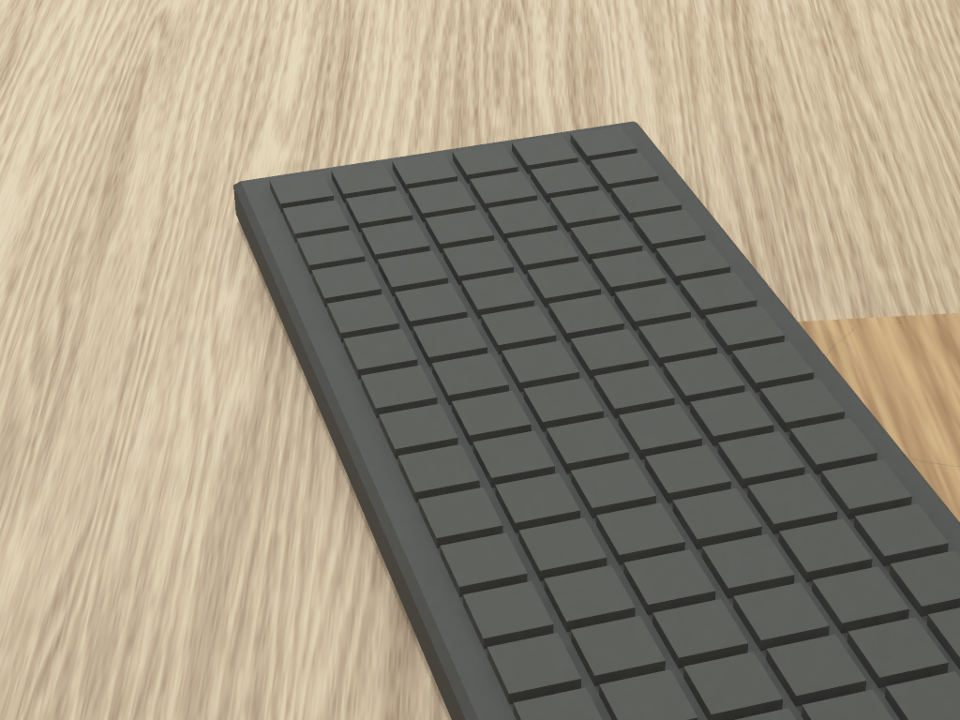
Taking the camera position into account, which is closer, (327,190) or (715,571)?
(715,571)

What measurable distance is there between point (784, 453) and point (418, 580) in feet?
0.322

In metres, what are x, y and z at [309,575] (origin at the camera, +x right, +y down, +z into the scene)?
(-0.041, 0.051, 0.531)

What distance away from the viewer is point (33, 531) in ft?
1.800

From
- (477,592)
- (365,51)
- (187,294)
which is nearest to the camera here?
(477,592)

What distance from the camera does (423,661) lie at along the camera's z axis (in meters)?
0.504

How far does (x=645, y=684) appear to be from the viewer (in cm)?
46.9

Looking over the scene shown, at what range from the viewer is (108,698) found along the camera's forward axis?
495 millimetres

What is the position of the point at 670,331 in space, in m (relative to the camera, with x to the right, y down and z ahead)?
(0.050, -0.008, 0.589)

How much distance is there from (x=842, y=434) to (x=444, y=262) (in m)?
0.136

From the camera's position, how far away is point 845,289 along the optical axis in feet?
2.096

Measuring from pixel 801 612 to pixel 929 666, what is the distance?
0.102 feet

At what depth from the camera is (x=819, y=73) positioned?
0.761 metres

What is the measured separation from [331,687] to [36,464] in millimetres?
120

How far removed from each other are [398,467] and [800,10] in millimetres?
332

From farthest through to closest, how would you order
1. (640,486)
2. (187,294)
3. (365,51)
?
(365,51), (187,294), (640,486)

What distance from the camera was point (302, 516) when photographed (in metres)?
0.552

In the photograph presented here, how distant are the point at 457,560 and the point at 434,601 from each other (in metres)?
0.013

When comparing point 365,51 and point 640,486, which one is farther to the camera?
point 365,51

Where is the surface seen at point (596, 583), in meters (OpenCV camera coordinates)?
(0.026, 0.050, 0.499)

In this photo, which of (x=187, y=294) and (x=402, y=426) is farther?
(x=187, y=294)

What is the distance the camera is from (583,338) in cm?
58.6

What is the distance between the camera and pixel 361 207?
25.60 inches
